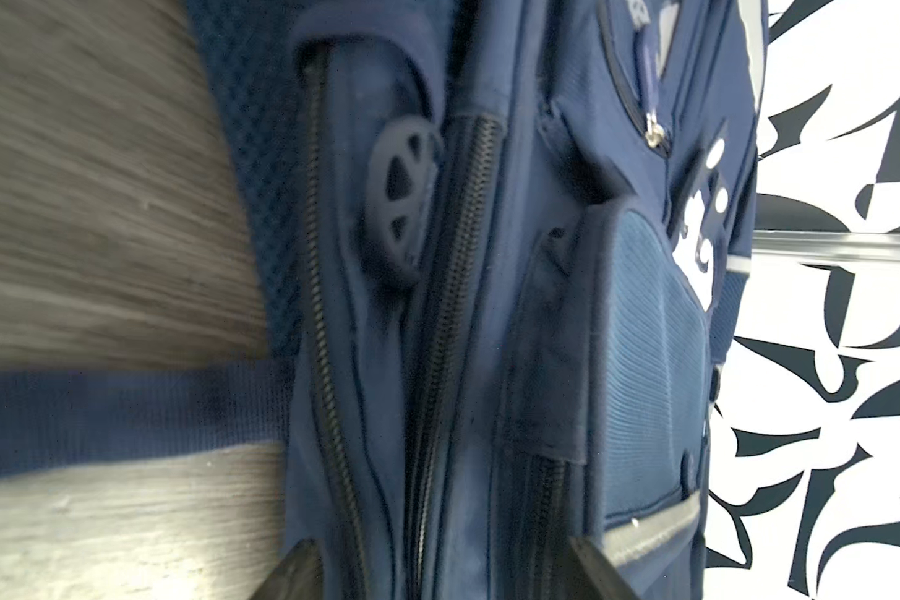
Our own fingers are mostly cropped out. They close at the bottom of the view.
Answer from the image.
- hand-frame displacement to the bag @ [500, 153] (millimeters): 17 to the right / 78 up / 47 forward
